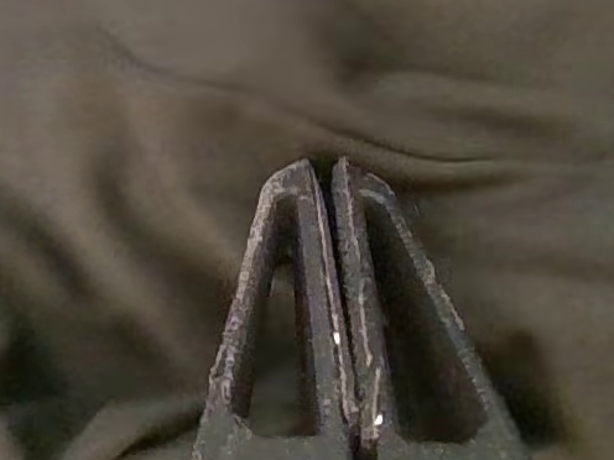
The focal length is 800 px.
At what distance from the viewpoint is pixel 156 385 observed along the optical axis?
0.153 m

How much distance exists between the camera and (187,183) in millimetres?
136

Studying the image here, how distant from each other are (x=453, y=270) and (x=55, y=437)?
84mm

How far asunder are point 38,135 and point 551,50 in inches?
3.53

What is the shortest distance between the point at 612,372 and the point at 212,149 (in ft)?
0.243

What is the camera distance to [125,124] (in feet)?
0.456

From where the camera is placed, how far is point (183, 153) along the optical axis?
0.136m

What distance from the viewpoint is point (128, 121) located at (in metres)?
0.139

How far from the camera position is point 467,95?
0.128 metres

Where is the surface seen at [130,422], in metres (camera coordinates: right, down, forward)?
(-0.035, 0.037, 0.154)

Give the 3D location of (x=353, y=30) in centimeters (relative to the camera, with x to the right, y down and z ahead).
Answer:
(0.7, -3.2, 12.9)

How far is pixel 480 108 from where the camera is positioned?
0.420 ft

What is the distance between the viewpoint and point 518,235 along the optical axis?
13.1cm

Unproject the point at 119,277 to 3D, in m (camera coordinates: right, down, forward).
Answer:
(-0.035, 0.009, 0.146)

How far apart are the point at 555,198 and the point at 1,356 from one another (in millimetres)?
107

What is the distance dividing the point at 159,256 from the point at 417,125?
2.04 inches

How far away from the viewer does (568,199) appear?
0.129 m
